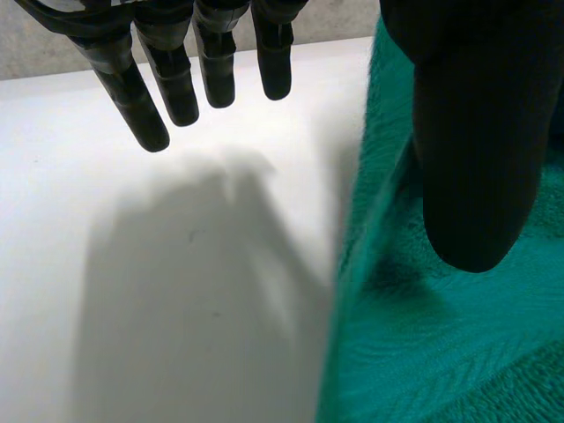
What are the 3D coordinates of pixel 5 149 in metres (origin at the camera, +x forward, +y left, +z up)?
(0.366, 0.296, 0.070)

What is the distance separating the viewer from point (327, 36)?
0.662 meters

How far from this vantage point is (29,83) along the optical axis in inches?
19.38

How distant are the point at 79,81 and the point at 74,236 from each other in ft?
1.047

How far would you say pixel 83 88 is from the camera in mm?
481

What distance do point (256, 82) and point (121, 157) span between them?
9.12 inches

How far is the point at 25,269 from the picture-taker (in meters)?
0.266

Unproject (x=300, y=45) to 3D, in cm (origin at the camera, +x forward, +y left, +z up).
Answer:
(64.8, -3.2, 31.8)

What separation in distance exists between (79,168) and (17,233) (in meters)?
0.092

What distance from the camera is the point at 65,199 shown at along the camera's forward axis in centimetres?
32.1

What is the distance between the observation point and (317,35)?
655 mm

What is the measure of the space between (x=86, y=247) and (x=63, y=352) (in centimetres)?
9.0

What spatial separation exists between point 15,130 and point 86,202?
16.5cm

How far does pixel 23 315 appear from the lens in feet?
0.788

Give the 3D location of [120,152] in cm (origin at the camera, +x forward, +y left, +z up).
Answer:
(37.6, 17.8, 6.7)

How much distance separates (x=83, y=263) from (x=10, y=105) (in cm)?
30.6

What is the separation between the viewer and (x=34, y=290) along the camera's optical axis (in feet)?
0.833

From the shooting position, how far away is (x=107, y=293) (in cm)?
25.8
